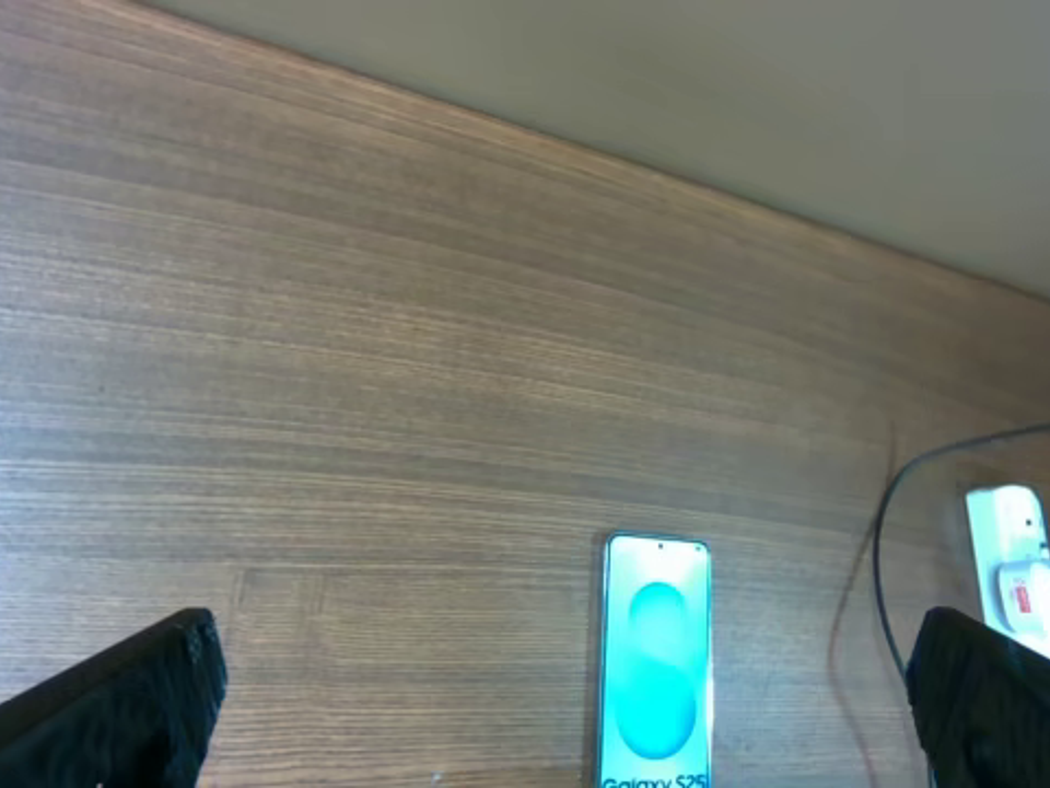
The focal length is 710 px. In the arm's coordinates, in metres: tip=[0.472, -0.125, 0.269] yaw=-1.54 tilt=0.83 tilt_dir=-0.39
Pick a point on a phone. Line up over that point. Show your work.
Phone: at (655, 613)
Spot straight below the gripper: (329, 614)
Offset right in the picture ≈ 0.176 m
Offset up in the picture ≈ 0.001 m
Picture right, in the arm's axes = (cos(yaw), sin(yaw)) = (cos(-1.54), sin(-1.54)) = (0.031, -1.000)
Picture up, in the arm's axes = (-sin(yaw), cos(yaw)) = (1.000, 0.031)
Move = offset right × picture right + offset up × picture up = 0.176 × (0.031, -1.000) + 0.001 × (1.000, 0.031) = (0.006, -0.176) m
Target = tip + move = (0.472, -0.125) + (0.006, -0.176) = (0.478, -0.301) m
Distance to move = √(0.006² + (-0.176)²) = 0.176 m
Already lined up (within 0.02 m)? 0.176 ≥ 0.02, so no
